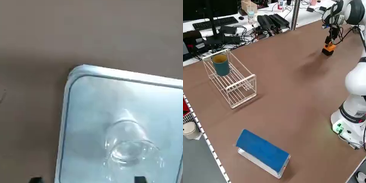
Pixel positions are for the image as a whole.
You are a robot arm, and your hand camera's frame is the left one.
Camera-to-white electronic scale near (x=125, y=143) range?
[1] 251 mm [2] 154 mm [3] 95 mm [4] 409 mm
1
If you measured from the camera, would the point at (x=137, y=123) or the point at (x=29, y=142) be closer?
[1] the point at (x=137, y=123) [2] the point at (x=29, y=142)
1
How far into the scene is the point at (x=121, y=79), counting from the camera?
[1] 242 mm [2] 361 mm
1
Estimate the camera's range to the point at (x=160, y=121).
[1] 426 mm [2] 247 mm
2
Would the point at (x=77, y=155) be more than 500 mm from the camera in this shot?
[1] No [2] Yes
1
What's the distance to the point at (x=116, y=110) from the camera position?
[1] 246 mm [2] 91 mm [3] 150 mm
1
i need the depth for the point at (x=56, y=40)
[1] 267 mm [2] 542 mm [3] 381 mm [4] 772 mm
1
